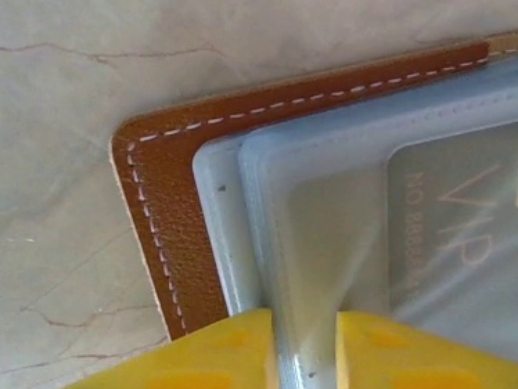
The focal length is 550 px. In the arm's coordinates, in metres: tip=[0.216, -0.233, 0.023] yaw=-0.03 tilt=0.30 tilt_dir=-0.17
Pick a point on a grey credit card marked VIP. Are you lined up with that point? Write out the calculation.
Grey credit card marked VIP: at (468, 191)
Spot straight below the gripper: (307, 337)
Gap right in the image ≈ 0.025 m
Gap up in the image ≈ 0.026 m
Image right, in the arm's axes = (cos(yaw), sin(yaw)) = (cos(-0.03), sin(-0.03)) = (1.000, -0.030)
Image up, in the arm's axes = (-sin(yaw), cos(yaw)) = (0.030, 1.000)
Move = gap right · image right + gap up · image up = 0.025 · (1.000, -0.030) + 0.026 · (0.030, 1.000) = (0.026, 0.025) m
Target = tip + move = (0.216, -0.233) + (0.026, 0.025) = (0.242, -0.208) m
Distance to move = √(0.026² + 0.025²) = 0.036 m
Lined up (within 0.02 m)? 0.036 ≥ 0.02, so no
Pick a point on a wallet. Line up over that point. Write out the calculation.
Wallet: at (154, 147)
Spot straight below the gripper: (307, 337)
Gap right in the image ≈ -0.020 m
Gap up in the image ≈ 0.036 m
Image right, in the arm's axes = (cos(yaw), sin(yaw)) = (cos(-0.03), sin(-0.03)) = (1.000, -0.030)
Image up, in the arm's axes = (-sin(yaw), cos(yaw)) = (0.030, 1.000)
Move = gap right · image right + gap up · image up = -0.020 · (1.000, -0.030) + 0.036 · (0.030, 1.000) = (-0.019, 0.037) m
Target = tip + move = (0.216, -0.233) + (-0.019, 0.037) = (0.197, -0.196) m
Distance to move = √((-0.019)² + 0.037²) = 0.042 m
Lined up before the move (within 0.02 m)? 0.042 ≥ 0.02, so no
